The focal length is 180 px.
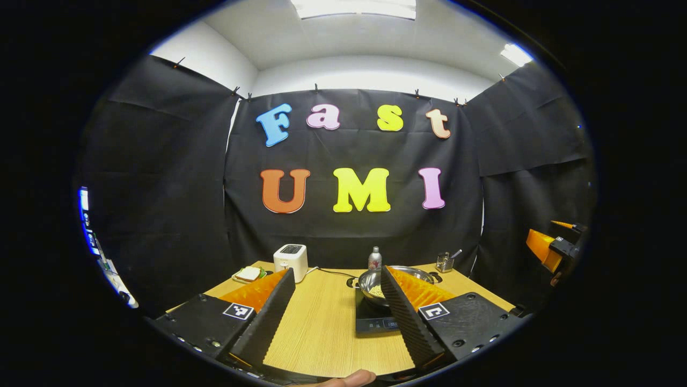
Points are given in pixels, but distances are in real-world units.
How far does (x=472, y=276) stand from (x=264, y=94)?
87.01 inches

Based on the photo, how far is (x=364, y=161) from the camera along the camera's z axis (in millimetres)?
1024

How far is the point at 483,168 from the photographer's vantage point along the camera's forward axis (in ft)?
2.847

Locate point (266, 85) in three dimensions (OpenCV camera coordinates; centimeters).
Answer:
(-65.3, -109.4, 108.0)

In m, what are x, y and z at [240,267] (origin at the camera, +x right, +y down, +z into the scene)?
(-0.662, 0.524, 0.894)

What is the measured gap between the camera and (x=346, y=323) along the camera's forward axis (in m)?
0.381

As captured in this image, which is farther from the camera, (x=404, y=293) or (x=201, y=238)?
(x=201, y=238)

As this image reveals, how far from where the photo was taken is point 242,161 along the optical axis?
0.939 metres

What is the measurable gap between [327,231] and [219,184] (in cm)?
75.2

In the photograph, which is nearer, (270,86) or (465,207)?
(465,207)

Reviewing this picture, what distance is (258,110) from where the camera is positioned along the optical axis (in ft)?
3.152

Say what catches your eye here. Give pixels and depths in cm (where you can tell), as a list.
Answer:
- flat black induction cooktop (376, 320): 34.3 cm
- silver cap (375, 249): 71.6 cm
- light wooden tabletop (322, 333)
- spoon (457, 253): 63.0 cm
- round stainless-steel pot (376, 282)
- white two-slot toaster (291, 260): 63.5 cm

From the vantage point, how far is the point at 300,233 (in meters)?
0.968

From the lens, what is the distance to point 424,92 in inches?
40.86

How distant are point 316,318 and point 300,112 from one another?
1.231m

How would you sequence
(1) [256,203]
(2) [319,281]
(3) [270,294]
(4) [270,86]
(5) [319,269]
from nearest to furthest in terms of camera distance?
(3) [270,294] → (2) [319,281] → (5) [319,269] → (1) [256,203] → (4) [270,86]

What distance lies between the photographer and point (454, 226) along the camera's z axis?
2.969ft

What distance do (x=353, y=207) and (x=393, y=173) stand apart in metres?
0.341
